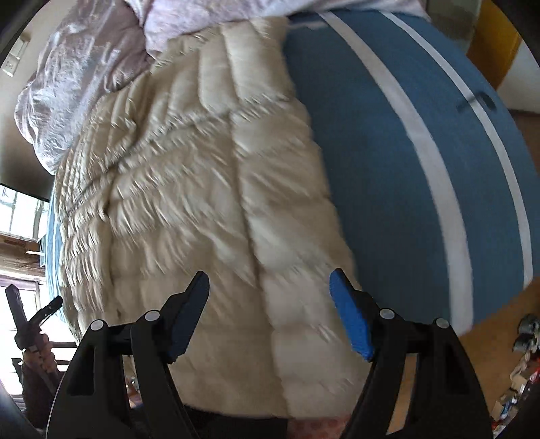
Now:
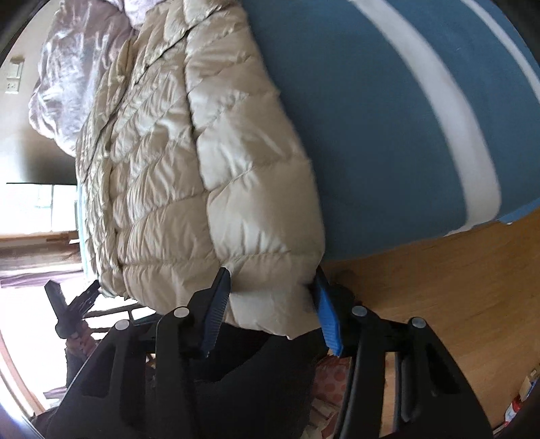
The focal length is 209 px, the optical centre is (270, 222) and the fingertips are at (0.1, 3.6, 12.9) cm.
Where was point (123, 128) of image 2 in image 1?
[131, 197]
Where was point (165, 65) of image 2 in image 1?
[202, 145]
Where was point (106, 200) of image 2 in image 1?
[104, 274]
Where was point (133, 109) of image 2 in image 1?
[149, 182]
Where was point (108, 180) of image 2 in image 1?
[107, 254]
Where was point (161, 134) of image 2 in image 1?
[204, 249]
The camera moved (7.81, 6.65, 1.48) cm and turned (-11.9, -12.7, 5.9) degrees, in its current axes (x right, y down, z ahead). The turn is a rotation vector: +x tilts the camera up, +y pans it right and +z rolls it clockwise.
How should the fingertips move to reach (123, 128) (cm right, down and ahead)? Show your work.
In image 1: (131, 197)
Lens distortion: too large to triangulate
Depth ≈ 19.8 cm
Right of the camera ≈ -18.9 cm
Down from the camera ≈ -12.1 cm
From the fingertips = (right, down, depth) - fingertips = (-18.9, -12.1, 19.8) - (0.1, 3.6, 12.9) = (-19.0, -15.7, 6.9) cm
Between the fingers? no
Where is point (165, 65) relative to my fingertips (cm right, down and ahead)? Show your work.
In image 1: (202, 145)
Lens distortion: too large to triangulate
Depth ≈ 15.5 cm
Right of the camera ≈ -11.2 cm
Down from the camera ≈ -16.9 cm
From the fingertips = (right, down, depth) - fingertips = (-11.2, -16.9, 15.5) - (0.1, 3.6, 12.9) = (-11.3, -20.5, 2.6) cm
Between the fingers? no
